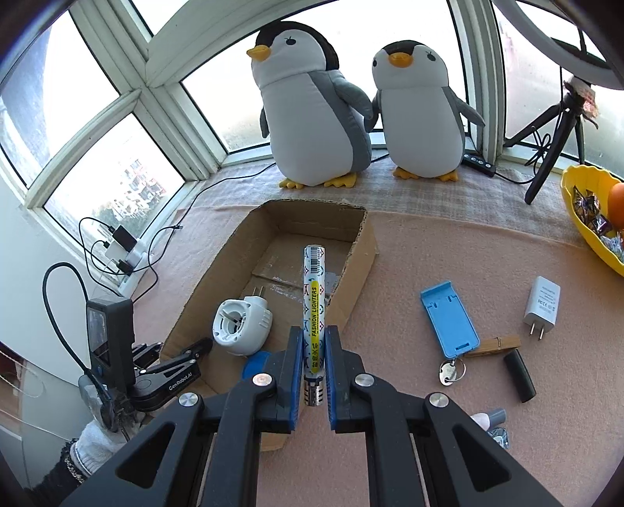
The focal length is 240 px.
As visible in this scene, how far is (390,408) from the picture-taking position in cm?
6.1

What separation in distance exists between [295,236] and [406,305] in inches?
7.16

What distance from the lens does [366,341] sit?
231 millimetres

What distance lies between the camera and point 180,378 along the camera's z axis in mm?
194

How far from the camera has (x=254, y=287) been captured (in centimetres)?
31.9

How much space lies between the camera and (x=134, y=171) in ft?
1.605

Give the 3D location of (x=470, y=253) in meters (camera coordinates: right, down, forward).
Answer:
(0.181, -0.020, 0.235)

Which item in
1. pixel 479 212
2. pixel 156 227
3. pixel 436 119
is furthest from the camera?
pixel 156 227

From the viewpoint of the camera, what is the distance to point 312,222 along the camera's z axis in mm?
310

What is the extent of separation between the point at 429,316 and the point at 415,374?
0.058m

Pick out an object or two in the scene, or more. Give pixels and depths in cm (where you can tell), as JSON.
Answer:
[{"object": "yellow bowl", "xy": [577, 218]}, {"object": "white charger", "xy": [542, 304]}, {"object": "blue phone stand", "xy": [449, 320], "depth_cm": 19.9}, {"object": "black cylinder", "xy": [519, 374]}, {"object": "blue round lid", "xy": [256, 363]}, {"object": "clothespin", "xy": [495, 345], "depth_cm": 16.5}]

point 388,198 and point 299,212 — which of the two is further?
point 388,198

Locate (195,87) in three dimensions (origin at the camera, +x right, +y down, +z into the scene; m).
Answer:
(-0.307, -0.480, 0.434)

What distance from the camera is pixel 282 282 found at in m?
0.304

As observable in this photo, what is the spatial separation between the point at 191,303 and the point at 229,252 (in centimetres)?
8.4

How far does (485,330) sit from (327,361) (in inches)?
7.46

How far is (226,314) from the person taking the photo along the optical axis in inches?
9.67

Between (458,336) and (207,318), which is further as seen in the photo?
(207,318)
